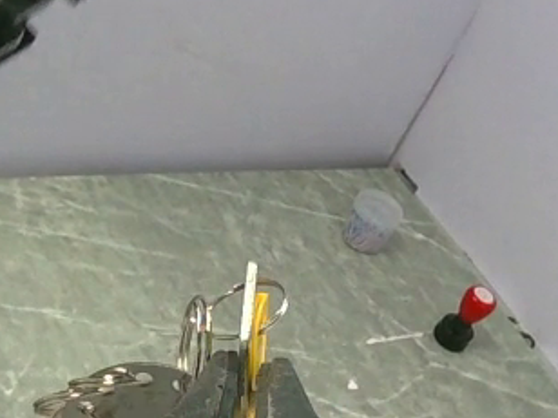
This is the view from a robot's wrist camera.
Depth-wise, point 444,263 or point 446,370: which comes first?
point 446,370

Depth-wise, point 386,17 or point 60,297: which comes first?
point 60,297

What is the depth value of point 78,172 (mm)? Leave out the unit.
813

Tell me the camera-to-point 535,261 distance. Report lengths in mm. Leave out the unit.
859

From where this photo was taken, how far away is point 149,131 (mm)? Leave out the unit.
821

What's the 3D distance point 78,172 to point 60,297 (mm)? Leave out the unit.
207

